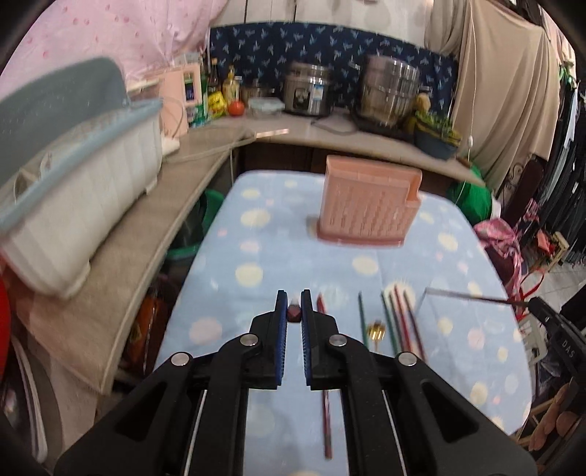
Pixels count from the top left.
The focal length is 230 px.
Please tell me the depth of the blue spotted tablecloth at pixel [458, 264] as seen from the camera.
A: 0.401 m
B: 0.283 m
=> A
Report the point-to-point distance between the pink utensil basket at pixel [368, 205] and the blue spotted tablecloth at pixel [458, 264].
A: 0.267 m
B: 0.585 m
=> A
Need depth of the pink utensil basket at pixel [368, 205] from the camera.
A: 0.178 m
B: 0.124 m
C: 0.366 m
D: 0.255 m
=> C
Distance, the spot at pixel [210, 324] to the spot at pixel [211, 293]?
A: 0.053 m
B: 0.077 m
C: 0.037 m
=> A
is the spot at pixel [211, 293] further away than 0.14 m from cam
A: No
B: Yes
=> B
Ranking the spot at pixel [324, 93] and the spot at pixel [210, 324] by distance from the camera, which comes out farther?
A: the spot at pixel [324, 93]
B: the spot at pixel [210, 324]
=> A
